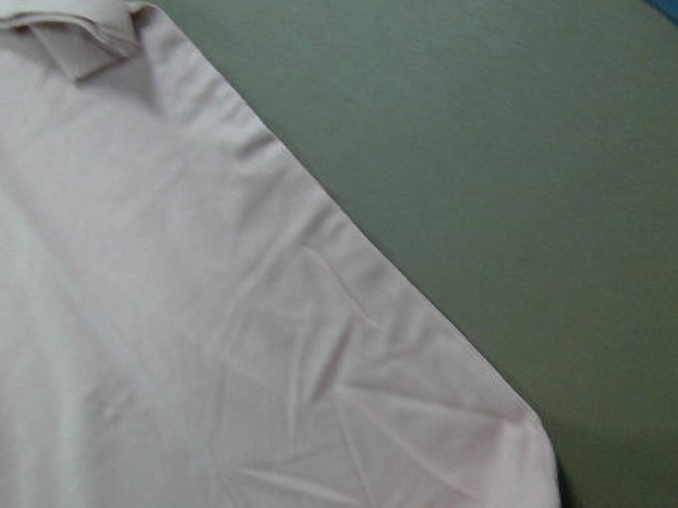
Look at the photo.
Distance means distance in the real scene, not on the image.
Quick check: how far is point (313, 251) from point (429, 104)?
7.6 cm.
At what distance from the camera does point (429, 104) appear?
28.3 cm.
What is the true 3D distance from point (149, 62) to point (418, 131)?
13.2 cm.
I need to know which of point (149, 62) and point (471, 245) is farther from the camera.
Point (149, 62).
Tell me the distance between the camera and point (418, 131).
28.3 cm.
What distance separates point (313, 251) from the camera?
28.9 cm.
